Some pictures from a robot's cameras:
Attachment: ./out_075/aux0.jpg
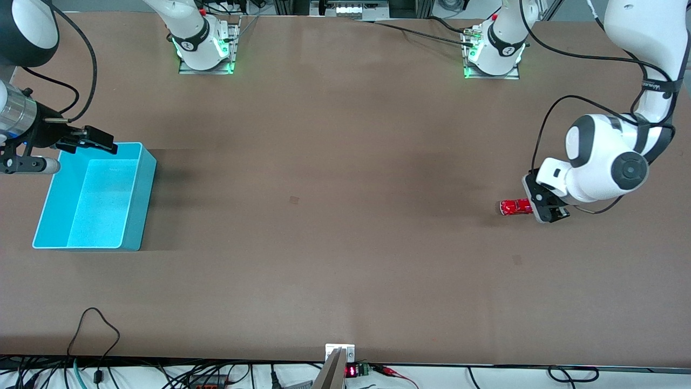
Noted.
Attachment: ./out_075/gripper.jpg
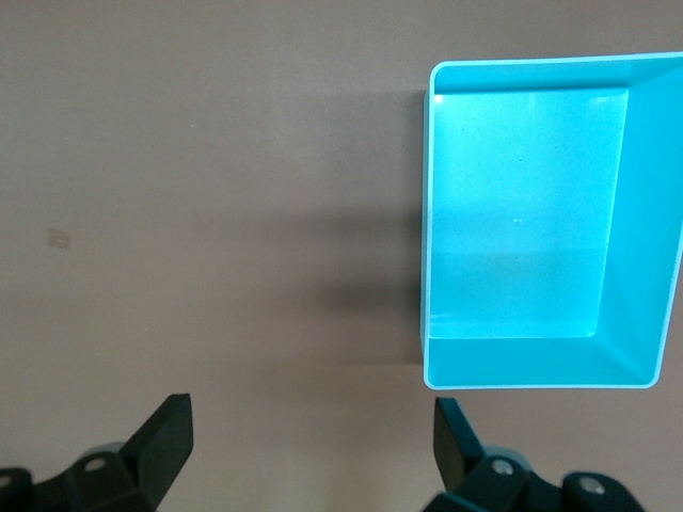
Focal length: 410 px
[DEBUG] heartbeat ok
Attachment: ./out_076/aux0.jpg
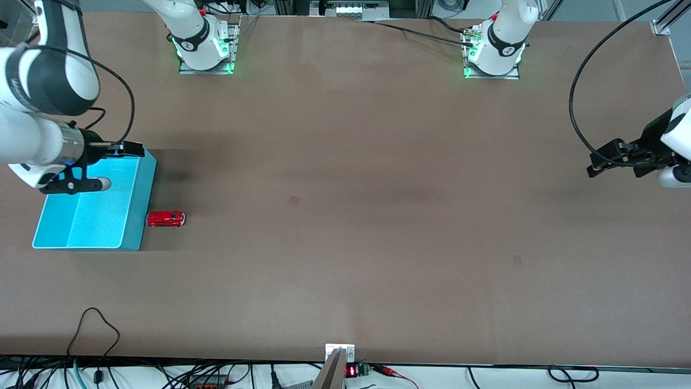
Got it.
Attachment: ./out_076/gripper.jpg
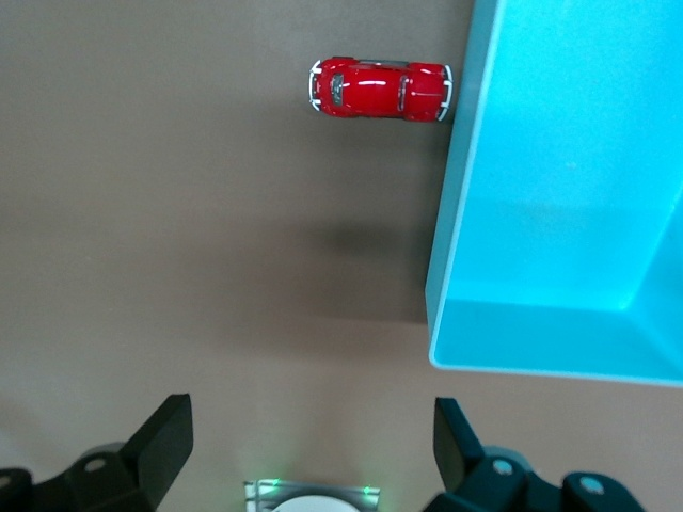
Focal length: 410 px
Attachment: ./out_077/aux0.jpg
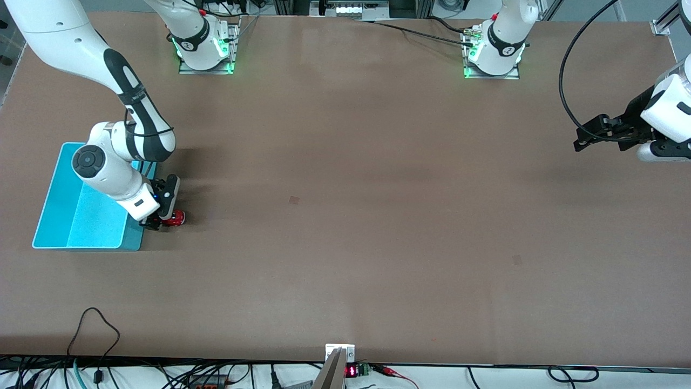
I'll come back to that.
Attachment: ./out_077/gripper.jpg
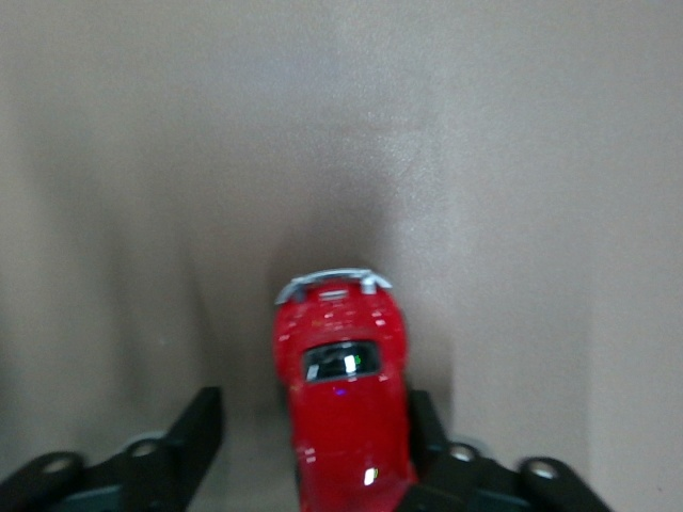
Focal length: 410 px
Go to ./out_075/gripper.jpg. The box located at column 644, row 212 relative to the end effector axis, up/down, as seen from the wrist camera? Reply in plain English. About 3.0 in up.
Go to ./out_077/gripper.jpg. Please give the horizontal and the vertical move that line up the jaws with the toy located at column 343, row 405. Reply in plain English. I'd say 0.4 in right and 0.8 in up.
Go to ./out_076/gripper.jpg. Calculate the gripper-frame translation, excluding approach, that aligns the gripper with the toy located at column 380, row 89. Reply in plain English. 1.6 in right and 6.8 in up.
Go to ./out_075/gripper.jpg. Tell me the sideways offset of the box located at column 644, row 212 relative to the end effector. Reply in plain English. That's 12.9 in right.
